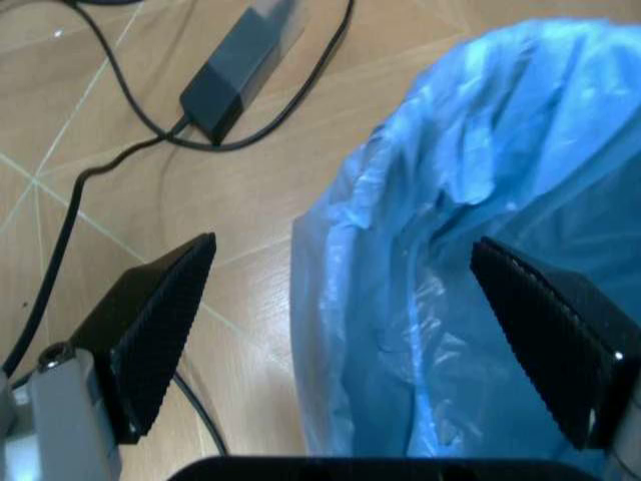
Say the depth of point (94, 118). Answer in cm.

Roughly 39.3 centimeters.

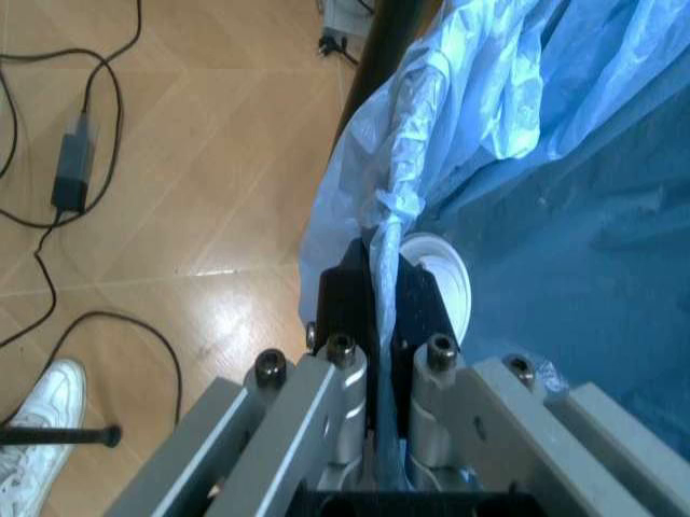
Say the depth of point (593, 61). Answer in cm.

Roughly 17.4 centimeters.

